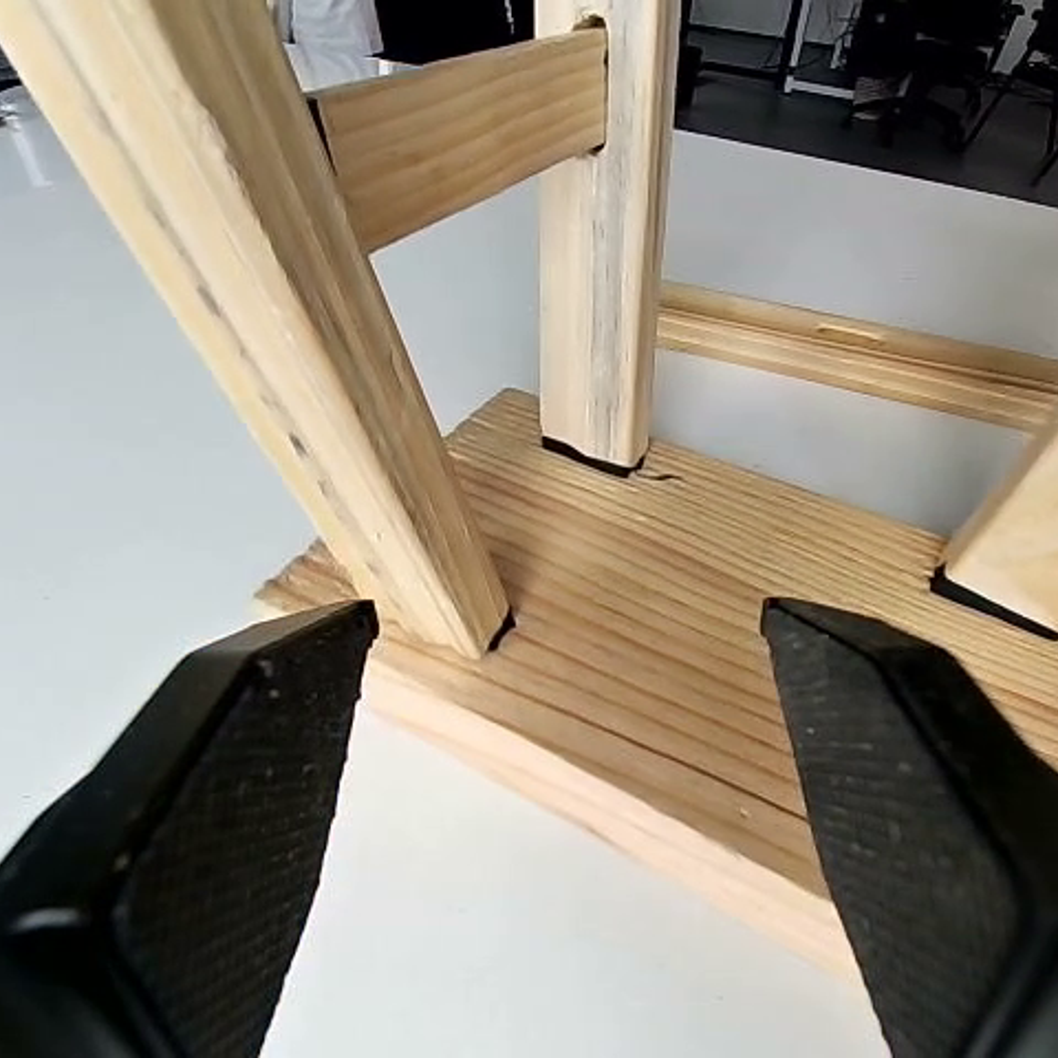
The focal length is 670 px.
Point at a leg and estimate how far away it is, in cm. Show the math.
Location: (605, 199)
Opposite edges: (540, 226), (663, 235)
Size in pixels = √((663 − 540)² + (235 − 226)²) = 123 px
Physical size ≈ 3.8 cm
Distance = focal length × physical size ÷ size in pixels = 670 × 3.8 ÷ 123 = 20.7 cm
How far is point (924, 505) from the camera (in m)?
0.267
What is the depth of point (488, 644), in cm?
17.9
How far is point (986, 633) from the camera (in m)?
0.195
